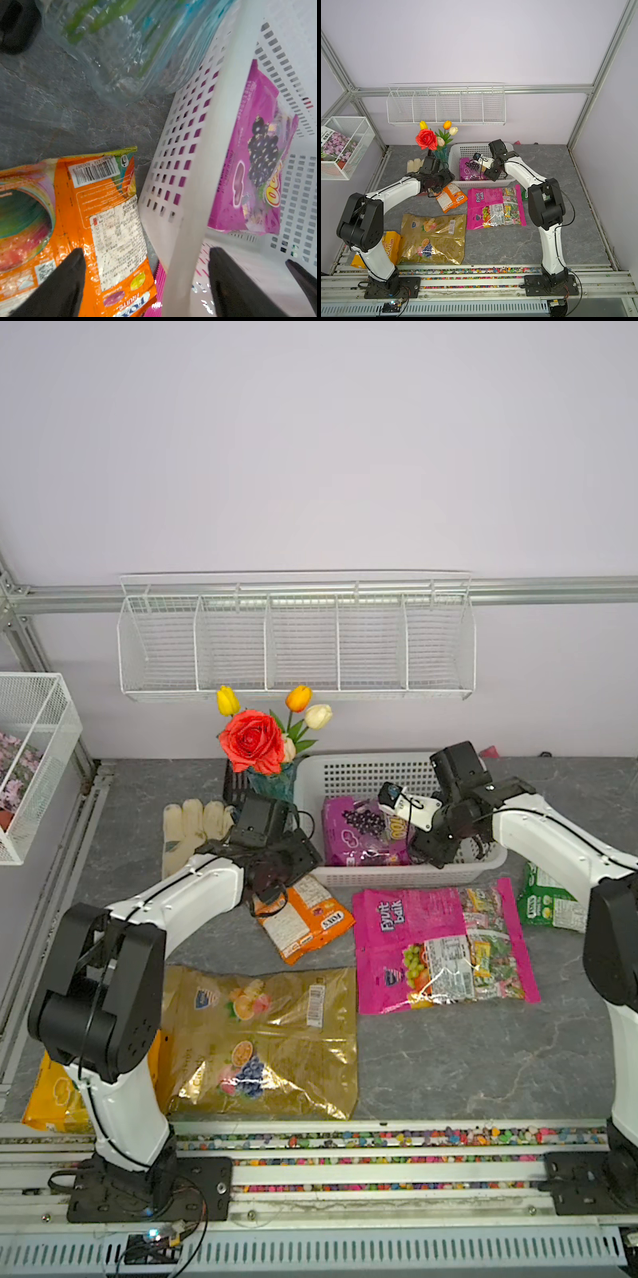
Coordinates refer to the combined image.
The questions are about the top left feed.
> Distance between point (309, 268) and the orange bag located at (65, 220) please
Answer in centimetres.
~36.6 cm
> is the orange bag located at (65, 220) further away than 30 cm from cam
No
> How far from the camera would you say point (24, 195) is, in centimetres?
~10.5 cm
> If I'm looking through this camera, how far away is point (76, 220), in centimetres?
~12.0 cm
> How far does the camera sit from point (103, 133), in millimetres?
~157 mm
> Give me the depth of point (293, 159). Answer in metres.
~0.350 m
